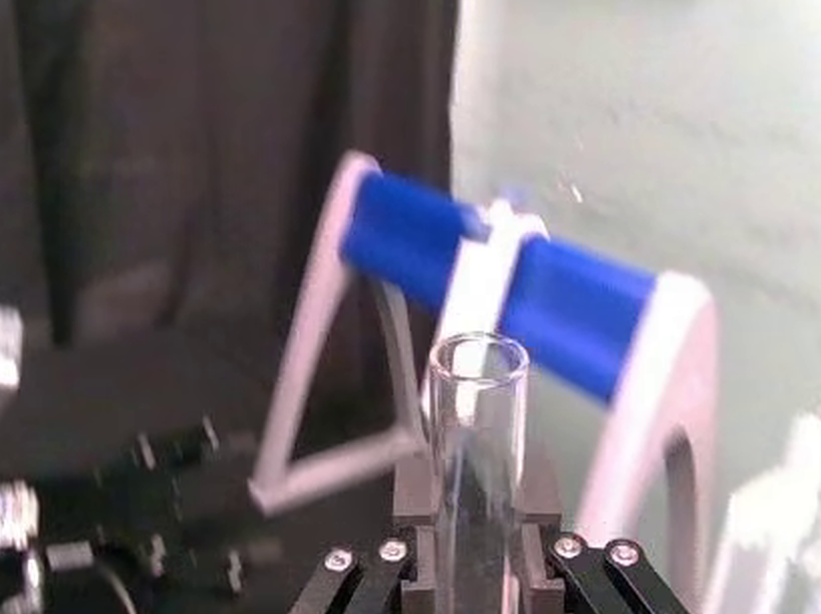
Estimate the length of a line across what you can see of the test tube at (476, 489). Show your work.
Actual size ≈ 1.4 cm
Opposite edges: (438, 489), (516, 489)
Size in pixels = 516 − 438 = 78 px
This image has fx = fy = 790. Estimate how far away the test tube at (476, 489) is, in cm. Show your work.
Distance = focal length × actual size ÷ size in pixels = 790 × 1.4 ÷ 78 = 14.2 cm
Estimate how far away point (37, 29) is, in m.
0.74
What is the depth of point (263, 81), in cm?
88.1
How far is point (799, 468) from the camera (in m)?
0.35
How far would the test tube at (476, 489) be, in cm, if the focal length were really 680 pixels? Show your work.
Distance = focal length × actual size ÷ size in pixels = 680 × 1.4 ÷ 78 = 12.2 cm
